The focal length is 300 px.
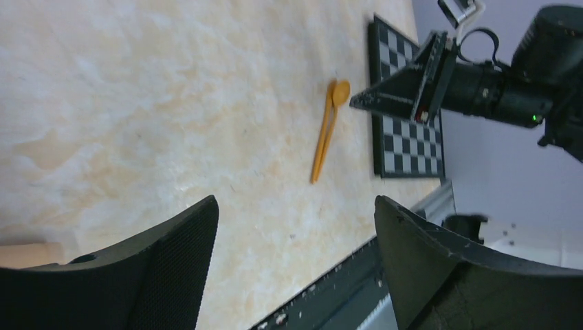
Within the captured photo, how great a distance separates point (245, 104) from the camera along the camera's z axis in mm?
368

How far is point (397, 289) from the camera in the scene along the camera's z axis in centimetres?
11.3

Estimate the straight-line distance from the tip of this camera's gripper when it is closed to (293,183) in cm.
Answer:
26.8

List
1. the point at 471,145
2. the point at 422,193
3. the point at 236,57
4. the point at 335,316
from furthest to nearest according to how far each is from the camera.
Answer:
the point at 471,145, the point at 422,193, the point at 335,316, the point at 236,57

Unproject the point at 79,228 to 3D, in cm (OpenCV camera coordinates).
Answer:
(-18.0, 5.3, 24.3)

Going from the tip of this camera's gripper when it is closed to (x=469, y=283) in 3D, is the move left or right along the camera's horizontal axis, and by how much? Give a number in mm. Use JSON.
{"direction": "right", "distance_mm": 39}

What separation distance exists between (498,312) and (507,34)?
0.84 m

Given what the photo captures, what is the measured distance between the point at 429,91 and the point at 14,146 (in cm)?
38.6

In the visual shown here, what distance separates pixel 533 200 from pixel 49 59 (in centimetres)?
93.2

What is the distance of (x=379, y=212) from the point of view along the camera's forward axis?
139mm

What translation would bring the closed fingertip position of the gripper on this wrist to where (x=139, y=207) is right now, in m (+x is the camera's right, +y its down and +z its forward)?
(-0.147, 0.021, 0.127)

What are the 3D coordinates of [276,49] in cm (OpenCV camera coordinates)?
(-2.8, -16.0, 40.9)

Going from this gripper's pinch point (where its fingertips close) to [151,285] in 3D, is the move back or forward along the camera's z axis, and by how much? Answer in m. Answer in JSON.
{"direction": "back", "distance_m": 0.068}

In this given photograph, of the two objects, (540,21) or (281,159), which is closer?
(540,21)

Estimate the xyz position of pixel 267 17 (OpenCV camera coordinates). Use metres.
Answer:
(-0.039, -0.201, 0.402)

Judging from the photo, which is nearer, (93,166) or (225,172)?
(93,166)

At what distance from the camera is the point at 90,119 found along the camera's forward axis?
25.3cm

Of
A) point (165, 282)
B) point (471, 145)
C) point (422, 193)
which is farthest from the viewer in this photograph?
point (471, 145)

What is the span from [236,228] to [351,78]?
0.34 metres

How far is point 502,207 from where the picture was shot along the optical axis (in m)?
0.77

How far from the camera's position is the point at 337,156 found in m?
0.49

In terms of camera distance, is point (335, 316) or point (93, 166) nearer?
point (93, 166)

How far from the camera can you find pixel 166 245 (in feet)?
0.30

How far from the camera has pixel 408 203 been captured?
0.66 metres

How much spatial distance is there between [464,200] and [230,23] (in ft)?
2.55

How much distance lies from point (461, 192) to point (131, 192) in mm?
835

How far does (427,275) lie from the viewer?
0.09 metres
